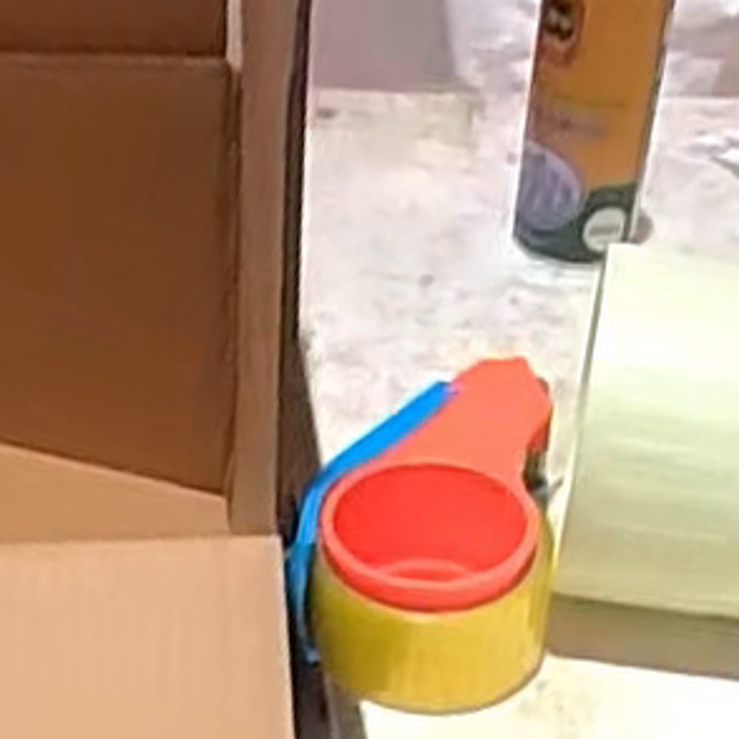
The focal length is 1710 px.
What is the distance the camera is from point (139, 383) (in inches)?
44.15

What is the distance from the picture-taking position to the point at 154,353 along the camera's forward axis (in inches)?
43.59

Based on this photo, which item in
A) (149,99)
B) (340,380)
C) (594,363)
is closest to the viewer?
(594,363)

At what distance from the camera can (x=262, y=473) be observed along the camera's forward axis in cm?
107.7

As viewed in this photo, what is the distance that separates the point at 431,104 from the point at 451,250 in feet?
0.585

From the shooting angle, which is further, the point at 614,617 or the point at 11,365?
the point at 11,365

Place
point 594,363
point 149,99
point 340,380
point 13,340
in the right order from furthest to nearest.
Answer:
point 13,340, point 149,99, point 340,380, point 594,363

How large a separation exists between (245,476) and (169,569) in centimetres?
48.9

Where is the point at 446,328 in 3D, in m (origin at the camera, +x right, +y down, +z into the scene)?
(0.038, -0.020, 0.853)

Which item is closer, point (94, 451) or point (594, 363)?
point (594, 363)

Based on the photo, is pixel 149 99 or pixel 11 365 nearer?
pixel 149 99

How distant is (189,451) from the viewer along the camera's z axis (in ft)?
3.739

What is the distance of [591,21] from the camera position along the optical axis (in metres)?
0.829

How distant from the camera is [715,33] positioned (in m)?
1.083

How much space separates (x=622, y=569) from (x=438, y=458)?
3.43 inches

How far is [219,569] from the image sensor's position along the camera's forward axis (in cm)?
61.6

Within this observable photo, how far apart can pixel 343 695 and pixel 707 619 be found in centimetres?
14.4

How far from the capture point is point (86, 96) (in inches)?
39.73

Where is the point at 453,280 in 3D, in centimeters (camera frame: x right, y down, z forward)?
(4.3, -4.5, 88.4)

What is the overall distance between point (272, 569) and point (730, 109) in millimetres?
556

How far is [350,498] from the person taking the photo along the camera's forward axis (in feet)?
2.049

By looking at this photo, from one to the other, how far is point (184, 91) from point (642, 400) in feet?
1.540

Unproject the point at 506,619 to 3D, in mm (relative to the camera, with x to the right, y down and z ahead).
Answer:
(48, 88, 597)
